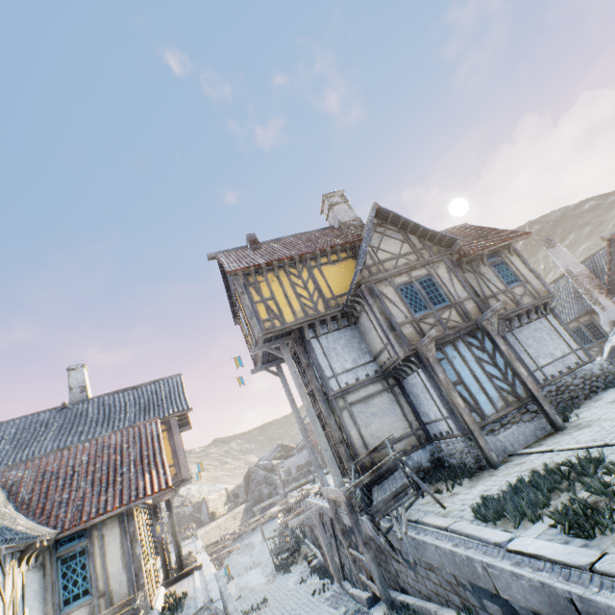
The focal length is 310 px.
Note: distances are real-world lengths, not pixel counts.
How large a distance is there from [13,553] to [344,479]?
9.96 metres

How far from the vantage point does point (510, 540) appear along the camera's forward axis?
471cm

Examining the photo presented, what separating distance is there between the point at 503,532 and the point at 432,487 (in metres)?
5.37

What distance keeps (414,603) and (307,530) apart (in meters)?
17.6

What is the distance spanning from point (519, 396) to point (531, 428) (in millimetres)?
997

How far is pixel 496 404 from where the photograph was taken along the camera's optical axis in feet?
33.3

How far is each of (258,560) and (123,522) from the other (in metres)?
21.4

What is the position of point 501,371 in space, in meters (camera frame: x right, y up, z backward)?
(6.71, -2.21, -10.66)

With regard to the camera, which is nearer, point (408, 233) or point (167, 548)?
point (408, 233)

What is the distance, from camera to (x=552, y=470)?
6578 mm

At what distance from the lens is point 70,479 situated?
1065 cm

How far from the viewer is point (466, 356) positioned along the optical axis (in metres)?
10.9

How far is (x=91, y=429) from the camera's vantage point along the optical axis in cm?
1550

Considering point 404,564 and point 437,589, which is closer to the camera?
point 437,589

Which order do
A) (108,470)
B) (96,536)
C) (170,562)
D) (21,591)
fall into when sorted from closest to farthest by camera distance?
(21,591)
(96,536)
(108,470)
(170,562)

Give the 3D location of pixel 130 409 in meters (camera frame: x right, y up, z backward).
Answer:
(-9.75, -5.63, -16.91)

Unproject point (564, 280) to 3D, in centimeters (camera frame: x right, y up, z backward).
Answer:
(1861, 198, -2227)

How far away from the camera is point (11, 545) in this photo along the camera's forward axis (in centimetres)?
669

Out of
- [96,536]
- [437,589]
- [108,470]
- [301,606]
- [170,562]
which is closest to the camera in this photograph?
[437,589]

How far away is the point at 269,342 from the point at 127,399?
35.5ft

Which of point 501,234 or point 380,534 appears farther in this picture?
point 501,234

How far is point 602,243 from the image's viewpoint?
7869 cm

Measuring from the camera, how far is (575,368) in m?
12.6
